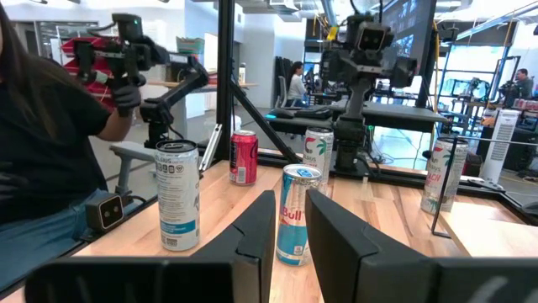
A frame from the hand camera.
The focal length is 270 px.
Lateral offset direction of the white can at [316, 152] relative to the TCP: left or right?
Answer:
right
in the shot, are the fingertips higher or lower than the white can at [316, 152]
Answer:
lower
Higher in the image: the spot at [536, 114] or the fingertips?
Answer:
the spot at [536, 114]
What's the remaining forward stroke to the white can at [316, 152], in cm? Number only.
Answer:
40.9
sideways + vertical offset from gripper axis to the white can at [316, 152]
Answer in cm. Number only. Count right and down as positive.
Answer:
8.7, 13.2
